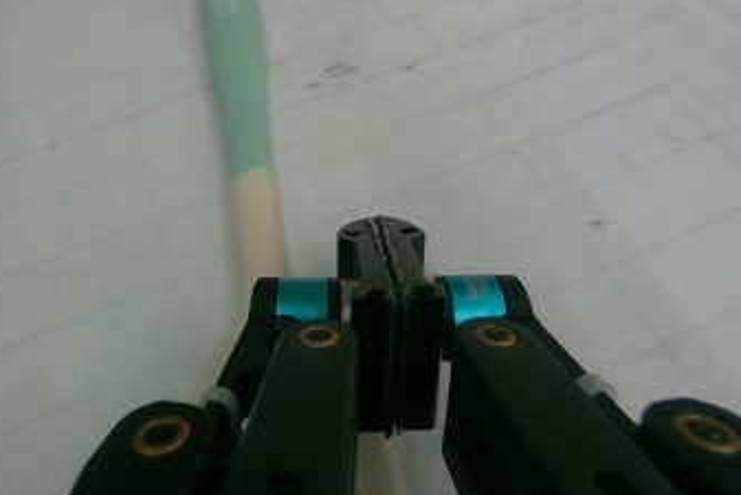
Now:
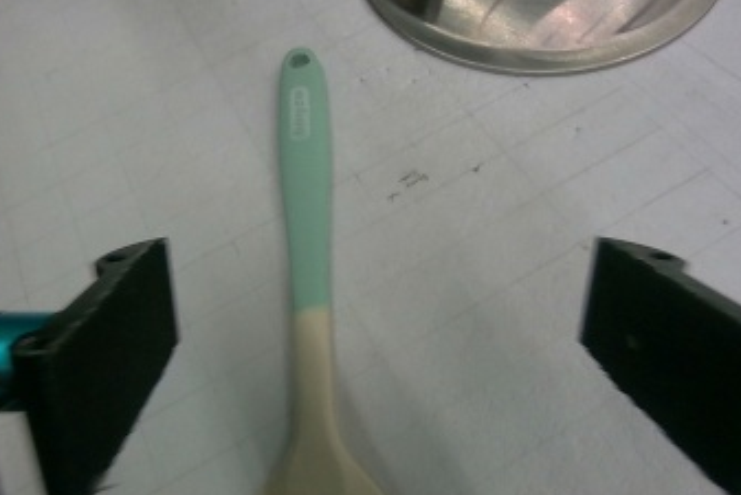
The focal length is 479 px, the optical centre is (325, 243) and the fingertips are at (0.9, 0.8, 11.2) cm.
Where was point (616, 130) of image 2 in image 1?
[569, 42]
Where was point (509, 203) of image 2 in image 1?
[437, 102]
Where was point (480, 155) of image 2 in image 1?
[416, 54]
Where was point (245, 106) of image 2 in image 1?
out of view
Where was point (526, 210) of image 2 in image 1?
[455, 110]
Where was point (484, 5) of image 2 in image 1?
out of view
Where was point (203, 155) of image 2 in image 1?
[123, 31]
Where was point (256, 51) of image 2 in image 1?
out of view
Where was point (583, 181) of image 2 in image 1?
[524, 87]
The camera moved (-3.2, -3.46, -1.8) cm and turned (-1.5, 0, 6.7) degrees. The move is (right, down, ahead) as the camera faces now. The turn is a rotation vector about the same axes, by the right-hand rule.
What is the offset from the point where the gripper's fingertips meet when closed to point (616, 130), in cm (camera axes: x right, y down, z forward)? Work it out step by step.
Match in image 1: (569, 42)
Lens distortion: small
Corrected for the turn = (569, 42) rotated by (1.5, 0, -6.7) degrees = (546, 0)
Shift in y = 0 - 130 = -130 px
Pixels from centre = 0 - 243 = -243 px
Depth = (focal length * move down - pixels from centre * move ahead) / shift = (479 * (-3.46) - (-243) * (-1.8)) / (-130) = (-1657.34 - 437.4) / (-130) = -2094.74 / (-130) = 16.1 cm
Right of the camera = (x - centre x) * depth / focal length = (616 - 325) * 16.1 / 479 = 9.8 cm
Down from the camera = (y - centre y) * depth / focal length = (130 - 243) * 16.1 / 479 = -3.8 cm
Offset = (right, down, depth) - fingertips = (9.8, -3.8, 16.1) - (0.9, 0.8, 11.2) = (8.9, -4.6, 4.9) cm
Between the fingers? no
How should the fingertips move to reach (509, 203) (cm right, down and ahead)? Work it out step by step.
Match in image 1: (437, 102)
Lens distortion: small
Corrected for the turn = (437, 102) rotated by (1.5, 0, -6.7) degrees = (420, 76)
Shift in y = 76 - 203 = -127 px
Pixels from centre = 76 - 243 = -167 px
Depth = (focal length * move down - pixels from centre * move ahead) / shift = (479 * (-3.46) - (-167) * (-1.8)) / (-127) = (-1657.34 - 300.6) / (-127) = -1957.94 / (-127) = 15.4 cm
Right of the camera = (x - centre x) * depth / focal length = (509 - 325) * 15.4 / 479 = 5.9 cm
Down from the camera = (y - centre y) * depth / focal length = (203 - 243) * 15.4 / 479 = -1.3 cm
Offset = (right, down, depth) - fingertips = (5.9, -1.3, 15.4) - (0.9, 0.8, 11.2) = (5.0, -2.1, 4.2) cm
Between the fingers? no
